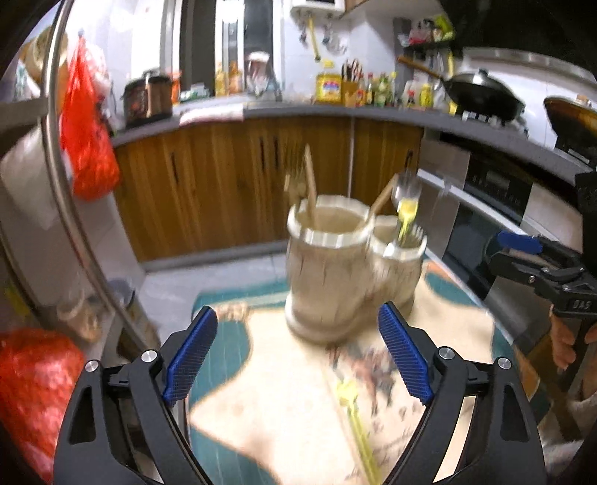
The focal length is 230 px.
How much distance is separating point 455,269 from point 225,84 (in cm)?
157.2

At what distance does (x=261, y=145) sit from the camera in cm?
93.4

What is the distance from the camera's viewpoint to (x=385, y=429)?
168 millimetres

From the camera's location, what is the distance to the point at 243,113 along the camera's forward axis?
810 millimetres

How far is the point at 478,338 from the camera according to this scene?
0.791 ft

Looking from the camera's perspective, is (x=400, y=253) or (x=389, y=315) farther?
(x=400, y=253)

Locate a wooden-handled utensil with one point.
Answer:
(310, 183)

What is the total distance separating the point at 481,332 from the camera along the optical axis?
0.810 ft

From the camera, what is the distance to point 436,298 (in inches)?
12.47

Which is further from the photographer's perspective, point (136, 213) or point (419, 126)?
point (136, 213)

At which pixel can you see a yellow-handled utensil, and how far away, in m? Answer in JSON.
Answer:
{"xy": [406, 218], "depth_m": 0.270}

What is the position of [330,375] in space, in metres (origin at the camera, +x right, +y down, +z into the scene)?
(0.035, 0.147, 0.231)

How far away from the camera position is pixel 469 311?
284 millimetres

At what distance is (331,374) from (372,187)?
2.800 ft

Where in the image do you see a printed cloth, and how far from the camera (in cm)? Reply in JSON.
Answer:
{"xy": [298, 402], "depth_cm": 20.4}

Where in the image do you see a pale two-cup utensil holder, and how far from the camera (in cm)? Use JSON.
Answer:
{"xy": [335, 269], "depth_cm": 20.4}

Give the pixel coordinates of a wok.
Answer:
(485, 93)

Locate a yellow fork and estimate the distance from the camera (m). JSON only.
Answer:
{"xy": [356, 421], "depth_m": 0.181}

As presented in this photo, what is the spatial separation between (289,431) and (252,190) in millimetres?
993

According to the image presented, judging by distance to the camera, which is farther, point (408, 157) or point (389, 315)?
point (408, 157)

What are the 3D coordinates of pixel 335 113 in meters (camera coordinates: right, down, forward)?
(0.167, -0.601, 0.902)

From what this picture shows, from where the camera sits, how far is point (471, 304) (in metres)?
0.294

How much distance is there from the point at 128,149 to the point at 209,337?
42.44 inches
